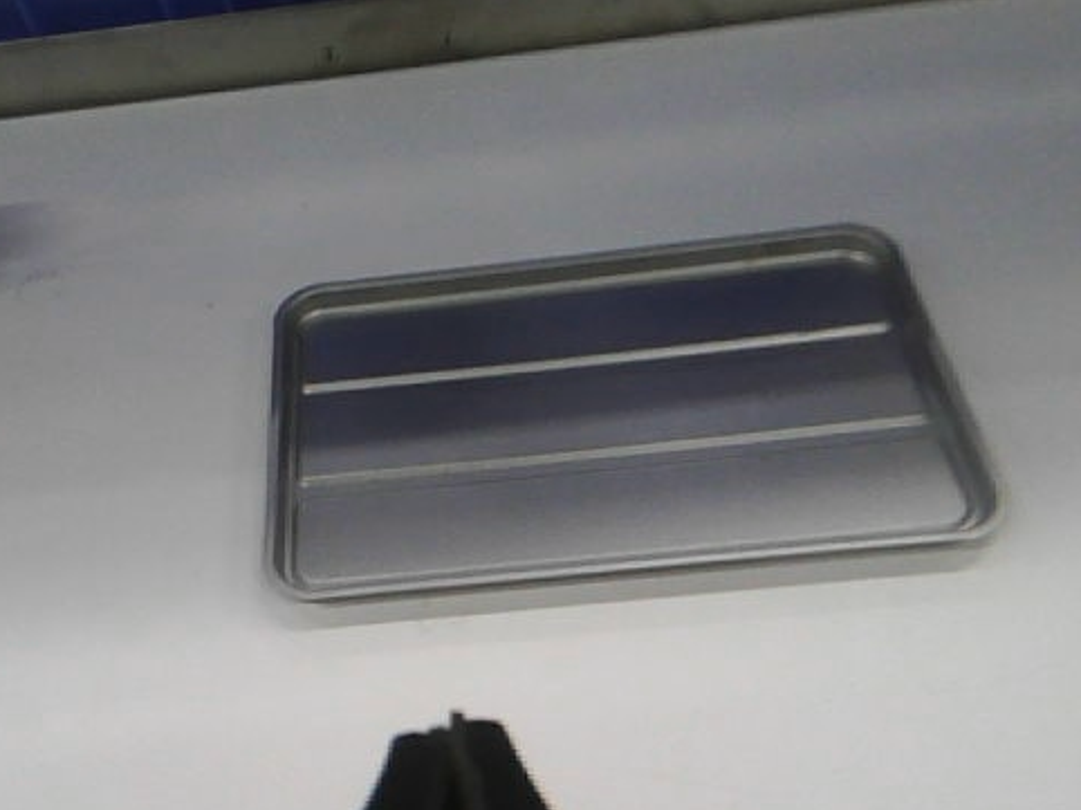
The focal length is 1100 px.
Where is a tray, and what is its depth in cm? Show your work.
Pixel: (730, 400)
Edges: (272, 445), (951, 379)
Apparent span = √((951 − 272)² + (445 − 379)²) = 682 px
Physical span ≈ 23.8 cm
Distance from the camera = focal length × physical span ÷ apparent span = 1100 × 23.8 ÷ 682 = 38.4 cm
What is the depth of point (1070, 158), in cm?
44.9
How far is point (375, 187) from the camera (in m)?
0.486
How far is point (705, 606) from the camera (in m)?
0.348
